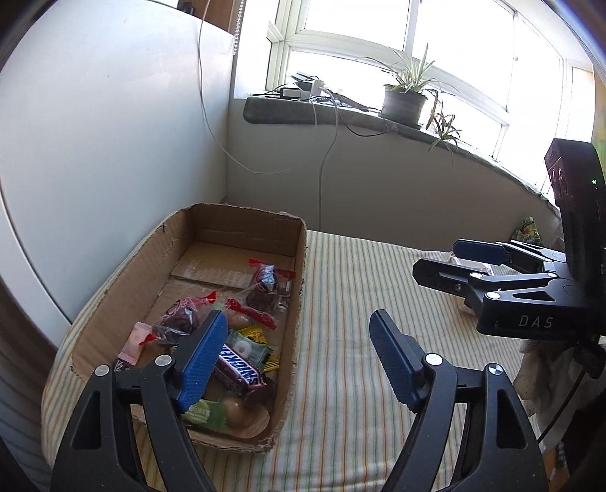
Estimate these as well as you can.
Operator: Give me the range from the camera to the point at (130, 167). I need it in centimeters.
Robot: approx. 26.3 cm
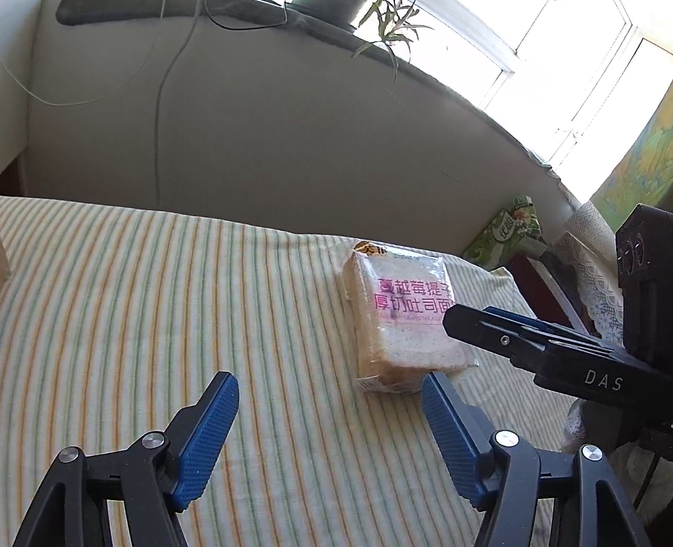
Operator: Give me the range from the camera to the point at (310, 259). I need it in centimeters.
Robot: approx. 26.5 cm
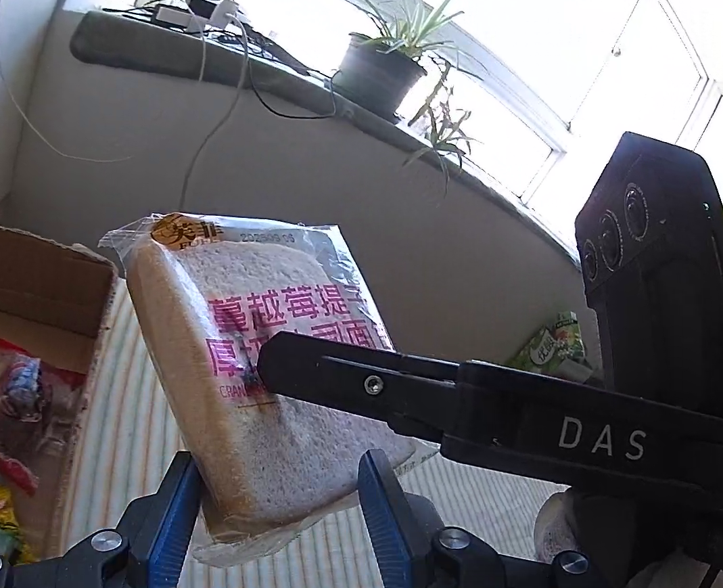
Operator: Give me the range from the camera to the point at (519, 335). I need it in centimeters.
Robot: approx. 101.2 cm
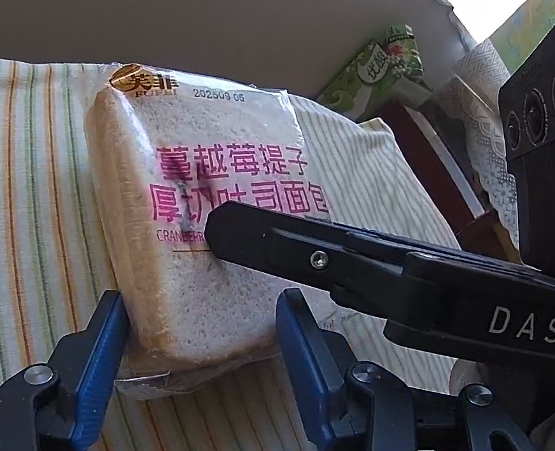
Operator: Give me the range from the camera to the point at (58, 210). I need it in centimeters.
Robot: approx. 13.3 cm
